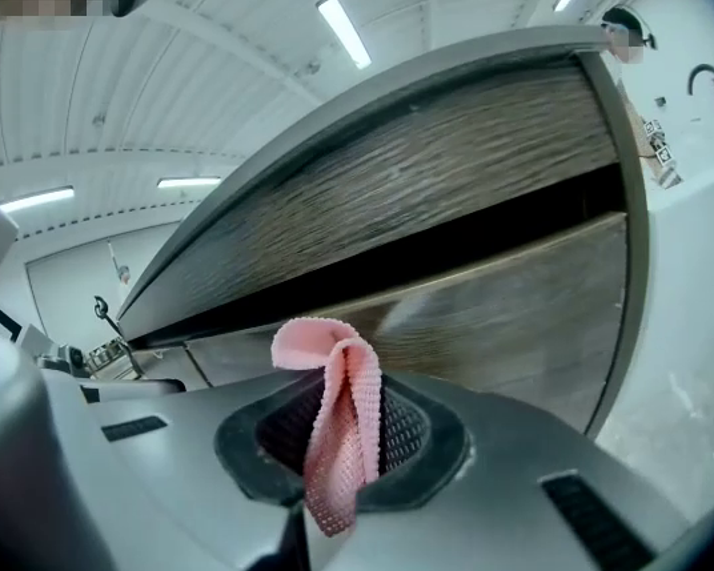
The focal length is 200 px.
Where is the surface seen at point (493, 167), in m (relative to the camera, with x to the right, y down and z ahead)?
(0.053, -0.044, 0.061)

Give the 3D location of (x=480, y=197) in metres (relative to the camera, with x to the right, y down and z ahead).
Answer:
(0.048, -0.033, 0.066)

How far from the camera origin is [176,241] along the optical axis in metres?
0.120

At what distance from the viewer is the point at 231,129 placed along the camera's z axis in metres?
2.154

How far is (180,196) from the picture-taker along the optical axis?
10.104 ft

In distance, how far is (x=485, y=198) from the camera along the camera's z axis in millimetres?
66

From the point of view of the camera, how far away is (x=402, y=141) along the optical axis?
66 millimetres

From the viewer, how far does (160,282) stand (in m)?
0.153

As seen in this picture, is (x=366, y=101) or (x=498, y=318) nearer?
(x=366, y=101)

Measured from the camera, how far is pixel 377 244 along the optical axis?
85 millimetres

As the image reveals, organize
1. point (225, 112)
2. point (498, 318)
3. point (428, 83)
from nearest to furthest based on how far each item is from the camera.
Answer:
point (428, 83) < point (498, 318) < point (225, 112)

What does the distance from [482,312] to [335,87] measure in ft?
11.992

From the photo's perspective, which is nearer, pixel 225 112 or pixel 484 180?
pixel 484 180

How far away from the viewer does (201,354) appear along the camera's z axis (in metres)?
0.178

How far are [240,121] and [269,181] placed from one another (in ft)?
11.333

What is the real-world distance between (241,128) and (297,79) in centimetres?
117.4

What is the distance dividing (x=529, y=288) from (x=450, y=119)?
79 millimetres
